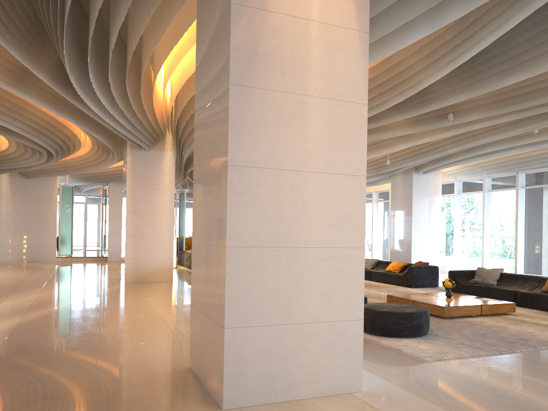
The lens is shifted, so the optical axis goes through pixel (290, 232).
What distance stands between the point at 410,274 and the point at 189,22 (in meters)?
8.70

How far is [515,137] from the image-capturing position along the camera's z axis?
10853mm

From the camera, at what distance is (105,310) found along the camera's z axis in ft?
26.5

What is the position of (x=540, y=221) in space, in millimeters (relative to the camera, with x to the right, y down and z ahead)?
(7697, -341, 14591)

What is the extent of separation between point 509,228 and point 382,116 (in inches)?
346

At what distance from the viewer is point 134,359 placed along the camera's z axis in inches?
198

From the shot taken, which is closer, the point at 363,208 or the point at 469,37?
the point at 363,208

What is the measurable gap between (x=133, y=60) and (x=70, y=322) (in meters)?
5.09

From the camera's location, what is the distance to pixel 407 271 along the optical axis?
12.6 m

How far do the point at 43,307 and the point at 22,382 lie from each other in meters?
4.48

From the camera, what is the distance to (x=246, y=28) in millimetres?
3695

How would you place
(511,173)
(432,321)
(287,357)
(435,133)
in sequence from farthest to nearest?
(511,173), (435,133), (432,321), (287,357)

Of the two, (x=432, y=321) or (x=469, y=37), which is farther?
(x=432, y=321)

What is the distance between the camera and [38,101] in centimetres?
821

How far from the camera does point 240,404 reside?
369 cm

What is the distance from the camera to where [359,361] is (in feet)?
13.5

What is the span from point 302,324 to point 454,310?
474cm

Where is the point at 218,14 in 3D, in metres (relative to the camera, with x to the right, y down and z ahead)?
(-0.61, -1.84, 4.00)

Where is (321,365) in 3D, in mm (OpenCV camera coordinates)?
(259, 1107, 3969)

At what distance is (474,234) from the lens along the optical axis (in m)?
17.1

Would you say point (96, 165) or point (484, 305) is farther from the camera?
point (96, 165)

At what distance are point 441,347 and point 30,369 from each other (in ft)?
14.8

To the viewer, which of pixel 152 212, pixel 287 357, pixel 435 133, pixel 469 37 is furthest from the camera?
pixel 152 212
